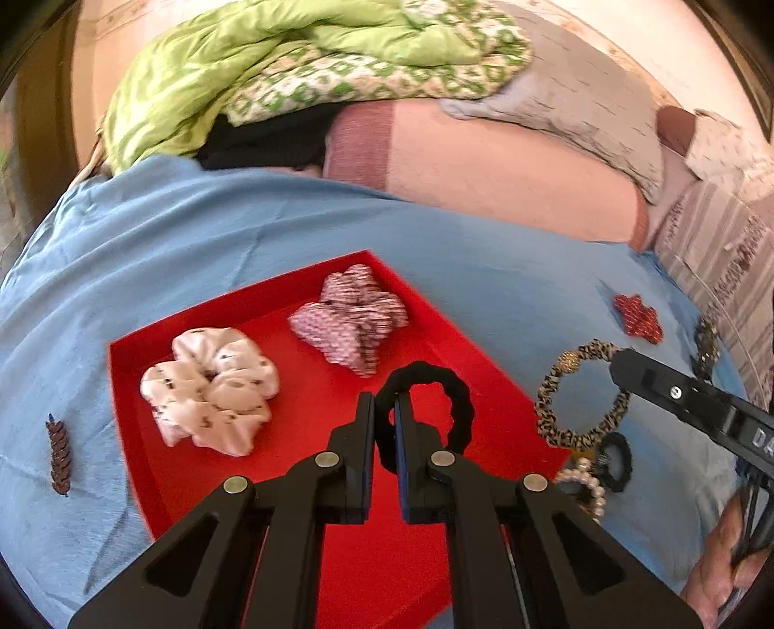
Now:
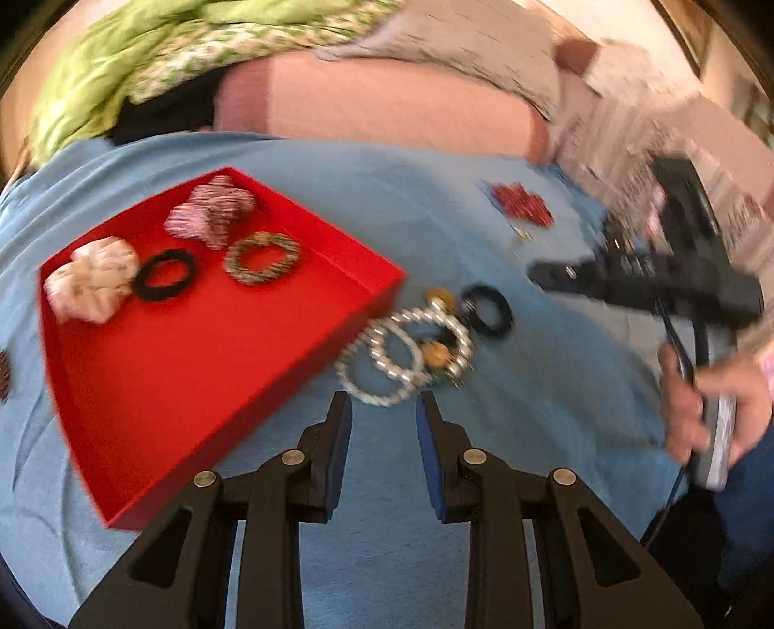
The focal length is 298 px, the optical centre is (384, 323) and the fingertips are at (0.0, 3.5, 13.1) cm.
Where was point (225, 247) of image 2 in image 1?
[373, 376]
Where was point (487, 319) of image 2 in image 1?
[614, 470]
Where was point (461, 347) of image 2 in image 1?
[597, 508]
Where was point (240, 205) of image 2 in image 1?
[394, 324]
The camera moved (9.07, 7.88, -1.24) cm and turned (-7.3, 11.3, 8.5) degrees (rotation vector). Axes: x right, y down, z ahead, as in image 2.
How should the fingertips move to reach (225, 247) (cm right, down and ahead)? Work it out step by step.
In image 1: (373, 376)
Lens distortion: too large to triangulate
Depth by eye: about 22.4 cm
Right of the camera: about -13.7 cm
Down from the camera: about -6.5 cm
Offset = (right, down, depth) - fingertips = (-13.7, -6.5, 22.4) - (0.0, 3.5, 13.1) = (-13.7, -10.0, 9.3) cm
Between the fingers? no
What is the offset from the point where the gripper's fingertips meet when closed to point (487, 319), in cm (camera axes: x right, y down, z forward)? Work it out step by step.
In image 1: (614, 470)
Lens distortion: too large to triangulate
Depth by eye: about 24.5 cm
Right of the camera: about 8.8 cm
Down from the camera: about -0.4 cm
Offset = (right, down, depth) - fingertips = (8.8, -0.4, 24.5) - (0.0, 3.5, 13.1) = (8.8, -3.9, 11.4) cm
Between the fingers? no
